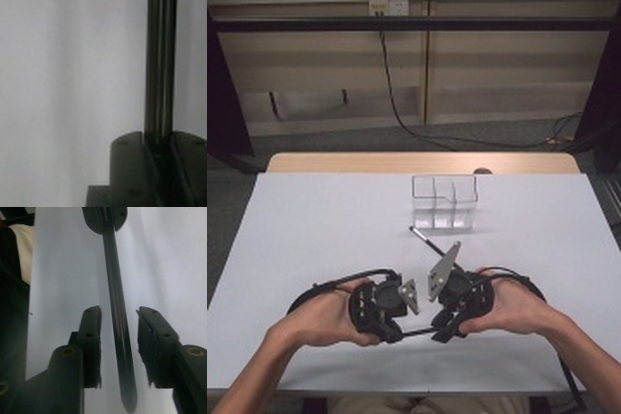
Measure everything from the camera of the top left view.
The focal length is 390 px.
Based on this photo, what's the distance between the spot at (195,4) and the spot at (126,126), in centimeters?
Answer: around 5.3 cm
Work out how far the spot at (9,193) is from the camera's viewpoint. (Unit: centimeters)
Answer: around 14.1 cm
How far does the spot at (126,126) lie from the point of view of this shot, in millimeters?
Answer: around 145 mm
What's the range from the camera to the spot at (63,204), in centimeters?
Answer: around 14.1 cm
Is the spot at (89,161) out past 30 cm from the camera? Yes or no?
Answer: no
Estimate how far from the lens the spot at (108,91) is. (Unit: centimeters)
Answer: around 14.6 cm
